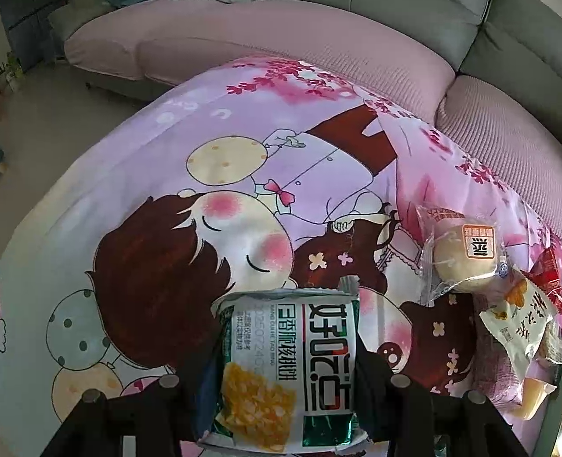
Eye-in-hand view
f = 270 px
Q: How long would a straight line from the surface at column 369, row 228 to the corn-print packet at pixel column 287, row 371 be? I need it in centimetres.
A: roughly 15 centimetres
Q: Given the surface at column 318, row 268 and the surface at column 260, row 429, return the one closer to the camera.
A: the surface at column 260, row 429
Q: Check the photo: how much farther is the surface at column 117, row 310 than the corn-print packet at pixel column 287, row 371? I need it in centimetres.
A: roughly 7 centimetres
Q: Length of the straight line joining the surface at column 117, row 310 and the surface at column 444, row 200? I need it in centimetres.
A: roughly 30 centimetres
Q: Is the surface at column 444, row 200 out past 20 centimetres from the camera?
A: yep
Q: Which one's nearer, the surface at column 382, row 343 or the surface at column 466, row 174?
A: the surface at column 382, row 343
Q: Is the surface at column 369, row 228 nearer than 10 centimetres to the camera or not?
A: nope
